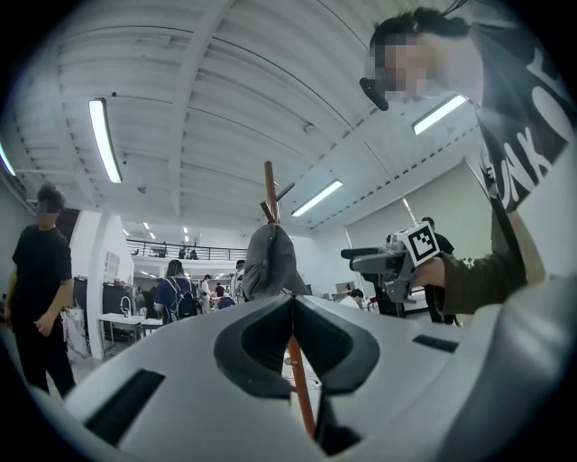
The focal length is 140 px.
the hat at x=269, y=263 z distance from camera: 0.3 m
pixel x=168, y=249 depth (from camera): 4.1 m
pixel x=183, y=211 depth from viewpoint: 2.4 m
